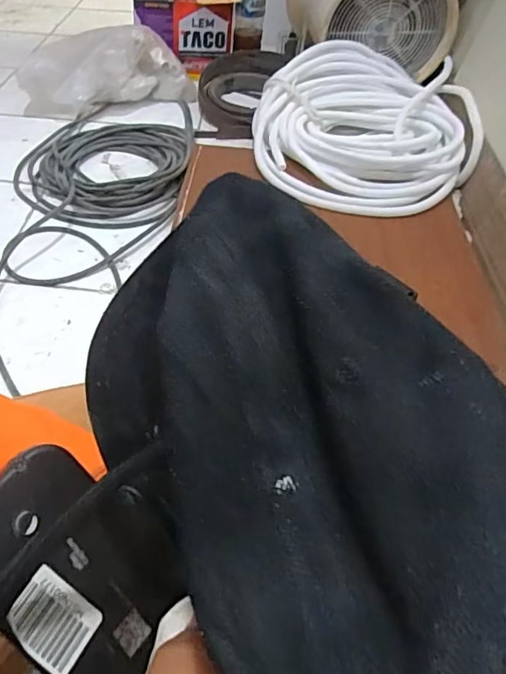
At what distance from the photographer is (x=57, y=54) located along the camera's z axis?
1.263m

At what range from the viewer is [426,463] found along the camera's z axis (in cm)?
11.2

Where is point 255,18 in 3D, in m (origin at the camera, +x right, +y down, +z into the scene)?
(0.001, -0.937, 1.404)

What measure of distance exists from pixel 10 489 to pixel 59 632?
4.6 centimetres

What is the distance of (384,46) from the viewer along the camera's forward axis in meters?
1.276

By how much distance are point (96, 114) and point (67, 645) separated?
138.8 centimetres

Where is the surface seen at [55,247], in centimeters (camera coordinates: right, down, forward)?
(-39.6, -18.4, 96.4)

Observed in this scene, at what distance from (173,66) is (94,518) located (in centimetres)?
139.2

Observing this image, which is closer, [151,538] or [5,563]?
[5,563]

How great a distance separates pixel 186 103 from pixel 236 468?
156.9 centimetres

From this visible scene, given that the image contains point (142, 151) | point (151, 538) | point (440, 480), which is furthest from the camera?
point (142, 151)

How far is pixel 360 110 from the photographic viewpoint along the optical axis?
4.133 ft

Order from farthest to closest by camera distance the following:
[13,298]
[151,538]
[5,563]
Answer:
[13,298] > [151,538] > [5,563]

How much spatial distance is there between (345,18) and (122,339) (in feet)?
4.485

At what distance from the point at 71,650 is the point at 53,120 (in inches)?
54.57

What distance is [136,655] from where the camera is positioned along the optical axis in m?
0.180

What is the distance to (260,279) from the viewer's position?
138mm

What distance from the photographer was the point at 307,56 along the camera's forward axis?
1203 mm

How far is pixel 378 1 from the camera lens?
1.181m

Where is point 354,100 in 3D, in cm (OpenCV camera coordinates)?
(24.1, -59.7, 125.2)

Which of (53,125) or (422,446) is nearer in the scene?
(422,446)

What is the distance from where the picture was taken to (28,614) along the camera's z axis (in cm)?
16.4
